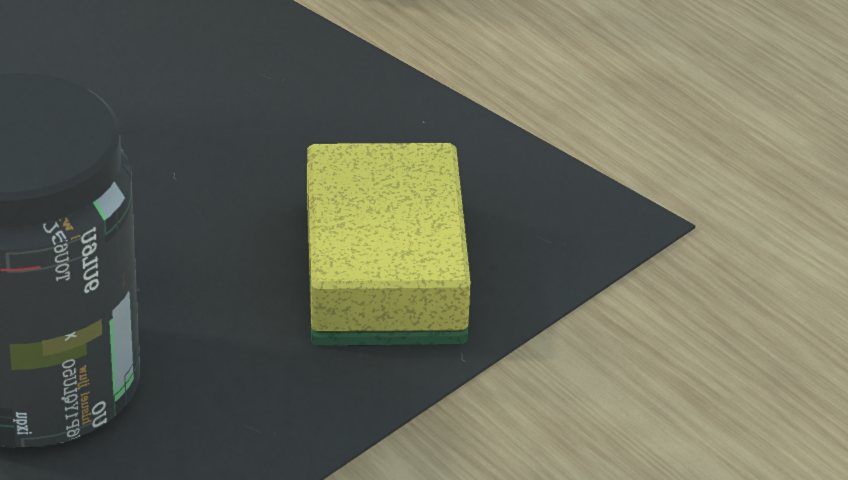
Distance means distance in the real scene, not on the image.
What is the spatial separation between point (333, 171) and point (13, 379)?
0.172 m

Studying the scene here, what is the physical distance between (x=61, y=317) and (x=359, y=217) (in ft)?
0.478

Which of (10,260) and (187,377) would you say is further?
(187,377)

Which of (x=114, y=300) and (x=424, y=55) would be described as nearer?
(x=114, y=300)

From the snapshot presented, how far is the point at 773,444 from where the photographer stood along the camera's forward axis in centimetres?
97.9

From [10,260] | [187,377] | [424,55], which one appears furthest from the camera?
[424,55]

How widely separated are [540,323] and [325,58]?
0.640 feet

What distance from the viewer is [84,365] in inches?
37.12

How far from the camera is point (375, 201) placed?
1034mm

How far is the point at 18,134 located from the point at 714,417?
10.70 inches

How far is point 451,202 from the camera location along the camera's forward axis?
1.035 m

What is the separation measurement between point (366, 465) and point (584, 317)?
0.118m

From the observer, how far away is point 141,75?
114.9 centimetres

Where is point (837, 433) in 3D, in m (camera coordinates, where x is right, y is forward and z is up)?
(0.150, 0.984, -0.070)

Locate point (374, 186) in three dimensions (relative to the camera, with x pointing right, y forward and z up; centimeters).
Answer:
(-1.9, 104.2, 2.0)

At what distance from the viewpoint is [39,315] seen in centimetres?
92.0

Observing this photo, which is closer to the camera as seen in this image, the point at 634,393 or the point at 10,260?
the point at 10,260

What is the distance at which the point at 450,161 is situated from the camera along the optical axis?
3.464ft

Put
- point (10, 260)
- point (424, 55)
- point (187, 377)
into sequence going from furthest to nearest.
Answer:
point (424, 55) → point (187, 377) → point (10, 260)

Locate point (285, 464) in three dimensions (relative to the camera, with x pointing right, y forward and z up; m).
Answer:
(-0.049, 0.961, -0.079)

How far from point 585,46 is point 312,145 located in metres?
0.170

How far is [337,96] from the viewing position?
114.1cm

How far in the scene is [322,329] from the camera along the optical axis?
3.302 ft
